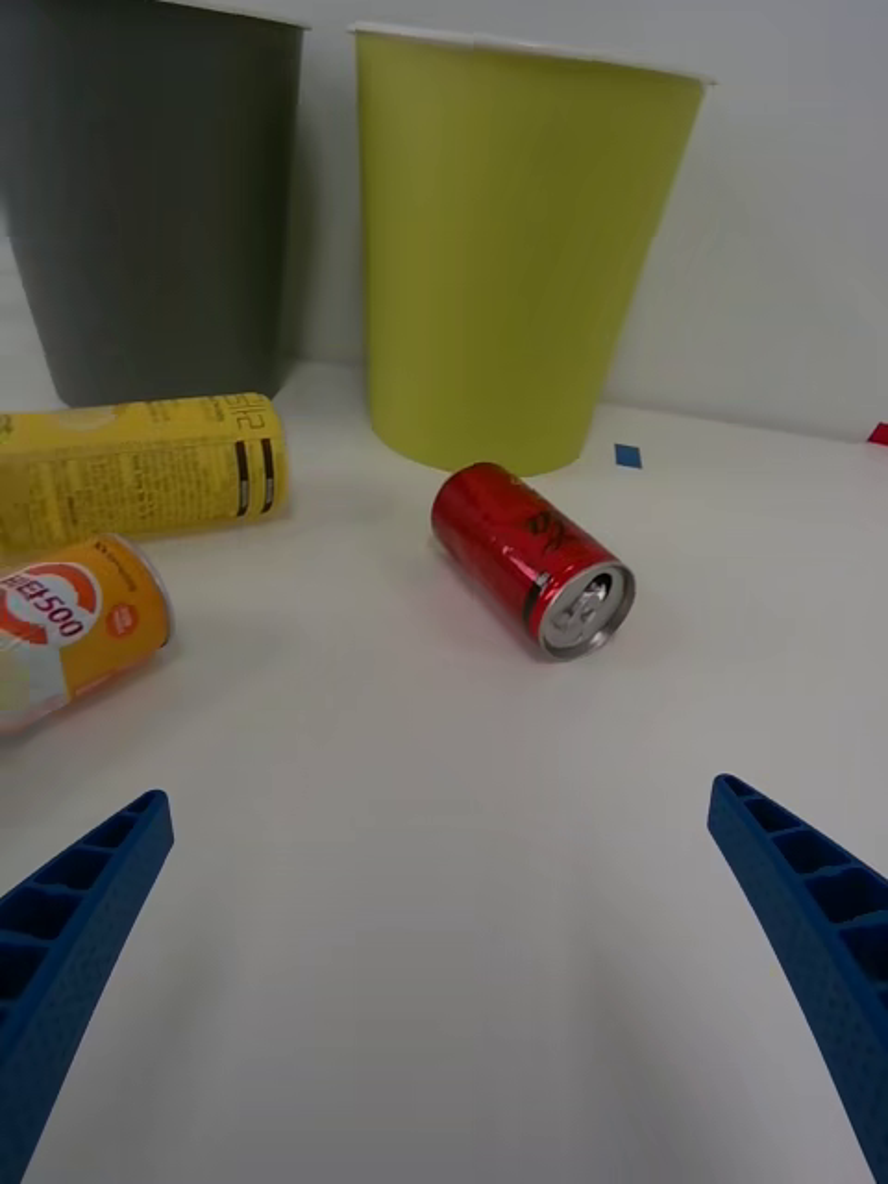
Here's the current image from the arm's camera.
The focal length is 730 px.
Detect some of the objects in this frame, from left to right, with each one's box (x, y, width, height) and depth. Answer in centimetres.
orange beverage can: [0, 535, 174, 199], 25.4 cm
yellow can: [0, 394, 287, 163], 32.7 cm
dark gray trash bin: [0, 0, 302, 405], 38.0 cm
yellow-green trash bin: [353, 24, 354, 450], 36.9 cm
red soda can: [431, 462, 204, 197], 31.0 cm

